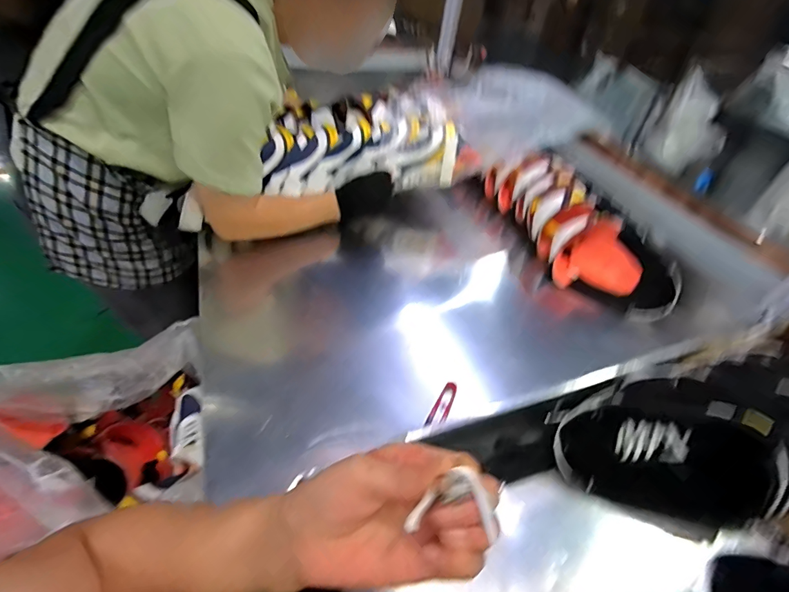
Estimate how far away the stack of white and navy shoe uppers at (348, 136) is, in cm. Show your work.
Opposite edges: (261, 148), (459, 141)
Actual span ≈ 41.2 cm
Apparent span = √((459 − 261)² + (148 − 141)²) = 198 px
Focal length ≈ 400 px
Depth = focal length × actual span / apparent span = 400 × 41.2 / 198 = 83.2 cm
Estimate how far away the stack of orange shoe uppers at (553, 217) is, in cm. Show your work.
Opposite edges: (518, 161), (625, 297)
Actual span ≈ 35.6 cm
Apparent span = √((625 − 518)² + (297 − 161)²) = 173 px
Depth = focal length × actual span / apparent span = 400 × 35.6 / 173 = 82.3 cm
